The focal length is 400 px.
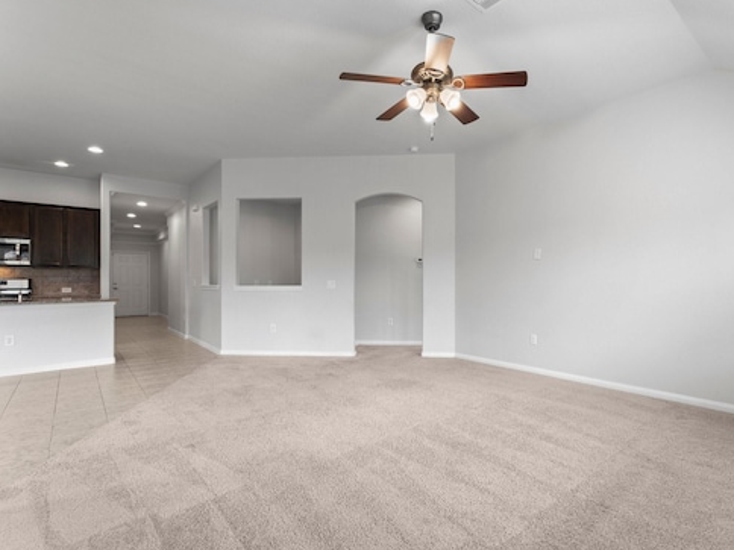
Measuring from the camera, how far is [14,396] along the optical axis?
4084 millimetres

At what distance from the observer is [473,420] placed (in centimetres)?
294

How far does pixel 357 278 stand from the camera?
22.3 ft

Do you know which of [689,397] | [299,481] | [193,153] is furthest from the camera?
[193,153]

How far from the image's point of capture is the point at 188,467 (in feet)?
7.75

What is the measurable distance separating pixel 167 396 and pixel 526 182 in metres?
4.31

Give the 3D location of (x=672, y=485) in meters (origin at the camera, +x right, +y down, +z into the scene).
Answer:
(1.60, 1.10, 1.90)

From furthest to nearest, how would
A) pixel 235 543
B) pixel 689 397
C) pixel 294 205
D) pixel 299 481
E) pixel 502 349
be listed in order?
pixel 294 205
pixel 502 349
pixel 689 397
pixel 299 481
pixel 235 543

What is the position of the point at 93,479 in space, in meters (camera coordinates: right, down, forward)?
(-1.42, 1.08, 2.27)

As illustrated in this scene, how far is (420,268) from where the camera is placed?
6.49m

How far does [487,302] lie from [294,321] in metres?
2.66

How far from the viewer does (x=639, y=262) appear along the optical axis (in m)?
3.46

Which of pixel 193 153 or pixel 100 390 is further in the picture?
pixel 193 153

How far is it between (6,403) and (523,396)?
4556mm

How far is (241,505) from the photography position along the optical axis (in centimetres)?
193

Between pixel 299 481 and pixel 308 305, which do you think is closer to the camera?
pixel 299 481

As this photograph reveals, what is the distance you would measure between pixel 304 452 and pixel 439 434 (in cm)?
90

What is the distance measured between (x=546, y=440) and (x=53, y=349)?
222 inches

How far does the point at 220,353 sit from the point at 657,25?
588 centimetres

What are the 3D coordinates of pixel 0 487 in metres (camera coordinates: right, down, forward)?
(-1.84, 1.08, 2.25)

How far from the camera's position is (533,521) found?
1.67 meters

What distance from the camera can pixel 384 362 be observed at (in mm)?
5078

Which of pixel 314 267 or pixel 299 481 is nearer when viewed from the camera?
pixel 299 481
